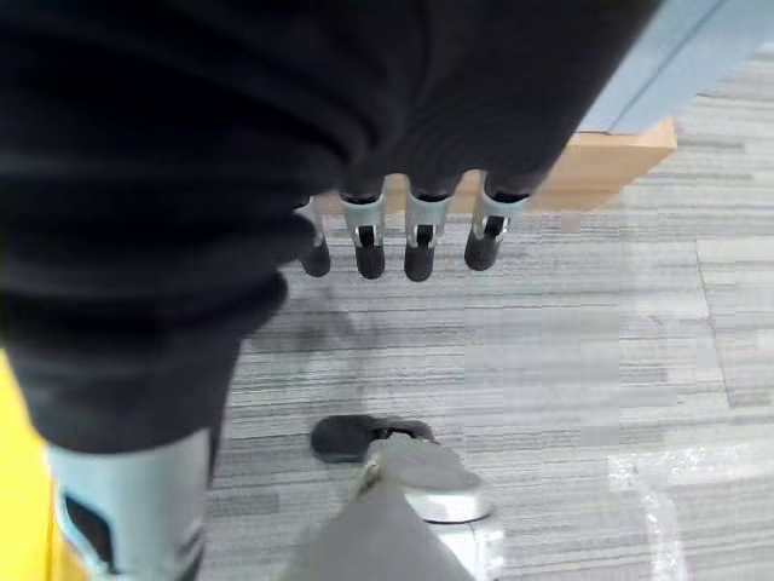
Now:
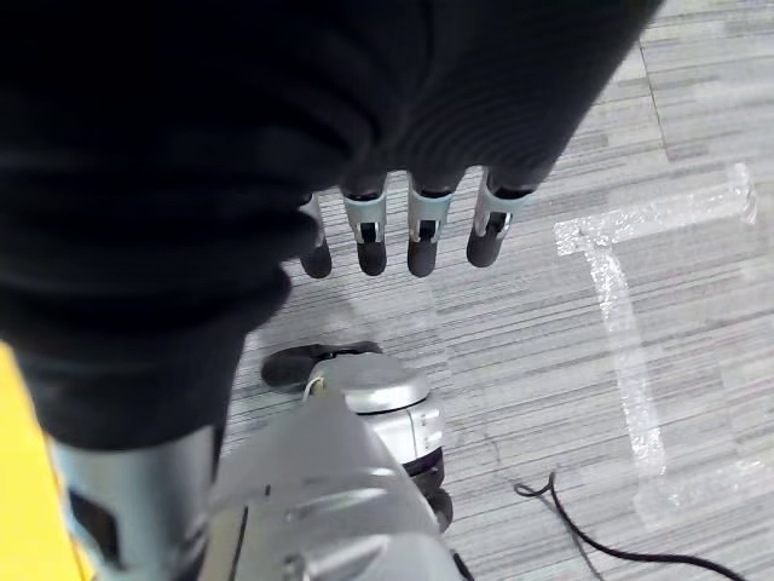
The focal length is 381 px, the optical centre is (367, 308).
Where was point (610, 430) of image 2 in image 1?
out of view
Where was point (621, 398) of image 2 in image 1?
out of view
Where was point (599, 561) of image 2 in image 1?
out of view
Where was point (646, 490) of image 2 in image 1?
out of view
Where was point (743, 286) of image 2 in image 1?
out of view
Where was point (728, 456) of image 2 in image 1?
out of view
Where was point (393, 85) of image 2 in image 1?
on the gripper
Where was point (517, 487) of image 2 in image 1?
out of view
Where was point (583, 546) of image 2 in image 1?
out of view
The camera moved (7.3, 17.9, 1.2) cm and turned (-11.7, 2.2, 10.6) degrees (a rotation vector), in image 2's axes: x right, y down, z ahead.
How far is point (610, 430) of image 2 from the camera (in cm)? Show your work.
Match in image 1: out of view, so can't triangulate
Estimated depth ≈ 66.4 cm
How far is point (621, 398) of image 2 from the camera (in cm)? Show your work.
Match in image 1: out of view, so can't triangulate
Estimated depth ≈ 66.6 cm
